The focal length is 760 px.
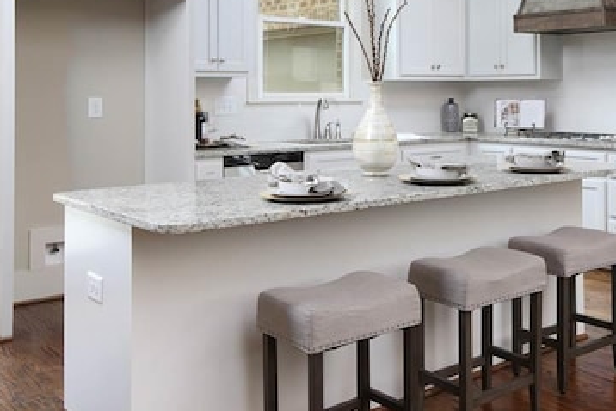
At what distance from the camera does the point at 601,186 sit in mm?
5049

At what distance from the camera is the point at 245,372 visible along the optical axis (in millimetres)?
2608

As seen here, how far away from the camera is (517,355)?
302 centimetres

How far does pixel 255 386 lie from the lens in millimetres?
2635

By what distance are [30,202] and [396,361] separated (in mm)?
2624

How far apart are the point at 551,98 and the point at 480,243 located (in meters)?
3.17

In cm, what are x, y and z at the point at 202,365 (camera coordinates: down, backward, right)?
(51, -251, -33)

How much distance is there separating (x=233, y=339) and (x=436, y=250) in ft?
3.22

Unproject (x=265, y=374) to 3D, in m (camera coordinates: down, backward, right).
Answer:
(0.53, -2.46, -0.13)

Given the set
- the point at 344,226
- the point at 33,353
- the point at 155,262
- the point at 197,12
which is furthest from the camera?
the point at 197,12

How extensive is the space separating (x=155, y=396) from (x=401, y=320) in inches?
31.1

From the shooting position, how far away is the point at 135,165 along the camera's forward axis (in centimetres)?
494

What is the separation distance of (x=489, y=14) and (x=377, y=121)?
139 inches

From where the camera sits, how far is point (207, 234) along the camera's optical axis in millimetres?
2482

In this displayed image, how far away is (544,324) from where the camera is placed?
3.59 m

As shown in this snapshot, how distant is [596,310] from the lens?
13.7ft

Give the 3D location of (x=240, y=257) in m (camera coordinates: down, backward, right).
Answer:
(0.17, -2.57, -0.22)

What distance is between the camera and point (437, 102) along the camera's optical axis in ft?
21.9

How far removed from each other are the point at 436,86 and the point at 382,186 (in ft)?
13.1

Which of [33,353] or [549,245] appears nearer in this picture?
[549,245]

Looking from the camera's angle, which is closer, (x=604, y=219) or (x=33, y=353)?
(x=33, y=353)

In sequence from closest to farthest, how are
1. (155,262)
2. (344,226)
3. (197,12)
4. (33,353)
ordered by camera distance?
1. (155,262)
2. (344,226)
3. (33,353)
4. (197,12)
